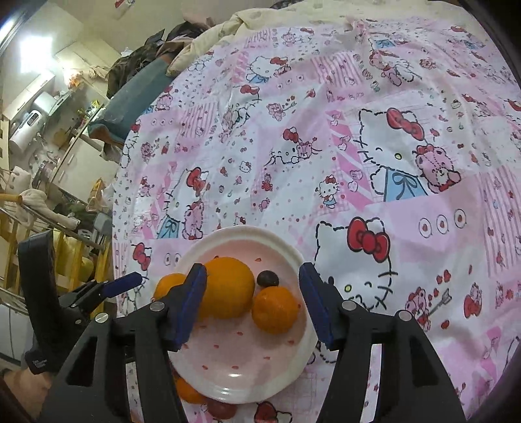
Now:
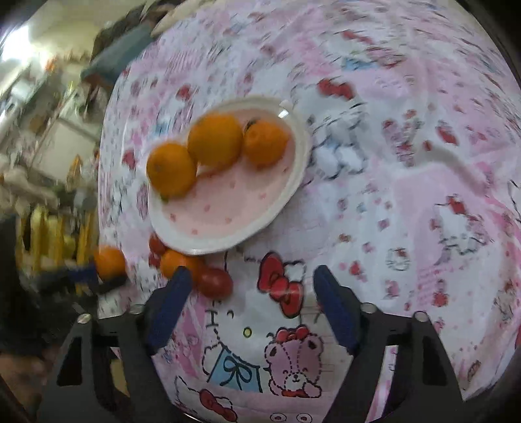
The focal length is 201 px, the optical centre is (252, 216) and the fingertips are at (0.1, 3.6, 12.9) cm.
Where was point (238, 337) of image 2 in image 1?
out of view
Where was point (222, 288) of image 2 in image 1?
[227, 412]
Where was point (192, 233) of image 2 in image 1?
[202, 367]
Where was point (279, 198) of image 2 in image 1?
[283, 374]
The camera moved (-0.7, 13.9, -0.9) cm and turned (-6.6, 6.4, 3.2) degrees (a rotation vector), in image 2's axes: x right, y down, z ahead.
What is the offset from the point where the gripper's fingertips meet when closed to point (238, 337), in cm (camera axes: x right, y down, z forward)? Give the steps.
Same point in image 1: out of view, so can't triangulate
Depth by eye ~ 14.7 cm
Right of the camera ~ -1.2 cm
Down from the camera ~ 10.2 cm
Offset = (right, down, depth) - fingertips = (-1.2, 10.2, 14.7) - (0.1, 3.6, 12.9) = (-1.3, 6.6, 1.8) cm
Between the fingers? no
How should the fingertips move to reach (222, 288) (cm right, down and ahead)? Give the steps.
Same point in image 1: (227, 412)
Lens distortion: too large to triangulate
Depth by eye ~ 16.1 cm
Right of the camera ~ -2.5 cm
Down from the camera ~ 6.0 cm
Offset = (right, down, depth) - fingertips = (-2.5, 6.0, 16.1) - (0.1, 3.6, 12.9) = (-2.6, 2.4, 3.2) cm
Between the fingers? no
